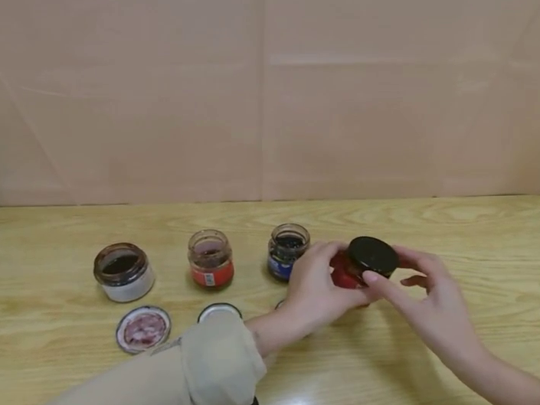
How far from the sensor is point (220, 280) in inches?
18.72

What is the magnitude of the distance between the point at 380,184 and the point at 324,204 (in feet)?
0.336

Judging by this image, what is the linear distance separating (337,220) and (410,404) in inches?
11.83

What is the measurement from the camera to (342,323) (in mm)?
472

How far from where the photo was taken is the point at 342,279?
0.405 meters

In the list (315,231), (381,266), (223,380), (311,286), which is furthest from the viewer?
(315,231)

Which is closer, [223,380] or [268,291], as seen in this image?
[223,380]

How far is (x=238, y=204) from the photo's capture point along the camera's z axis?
637 millimetres

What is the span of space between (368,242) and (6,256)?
52.4 cm

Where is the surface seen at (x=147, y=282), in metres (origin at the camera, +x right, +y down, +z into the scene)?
(-0.165, 0.121, 0.491)

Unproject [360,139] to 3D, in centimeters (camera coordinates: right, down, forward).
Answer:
(13.6, -10.4, 54.5)

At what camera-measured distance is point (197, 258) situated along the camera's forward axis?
454 millimetres

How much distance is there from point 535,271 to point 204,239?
47.9cm

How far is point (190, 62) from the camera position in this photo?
1.392ft

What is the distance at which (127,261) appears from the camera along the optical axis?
1.630 feet

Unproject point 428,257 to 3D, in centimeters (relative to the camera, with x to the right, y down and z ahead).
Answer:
(16.6, 6.4, 38.8)

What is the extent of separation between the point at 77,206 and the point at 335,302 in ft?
1.591

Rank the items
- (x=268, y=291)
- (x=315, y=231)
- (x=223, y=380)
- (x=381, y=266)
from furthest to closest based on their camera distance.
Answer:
1. (x=315, y=231)
2. (x=268, y=291)
3. (x=381, y=266)
4. (x=223, y=380)

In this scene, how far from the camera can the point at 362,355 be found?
438 millimetres

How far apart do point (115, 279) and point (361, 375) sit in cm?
32.1

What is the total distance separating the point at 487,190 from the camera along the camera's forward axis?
0.667m

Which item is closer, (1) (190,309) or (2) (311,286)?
(2) (311,286)

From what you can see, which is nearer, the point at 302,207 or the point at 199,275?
the point at 199,275
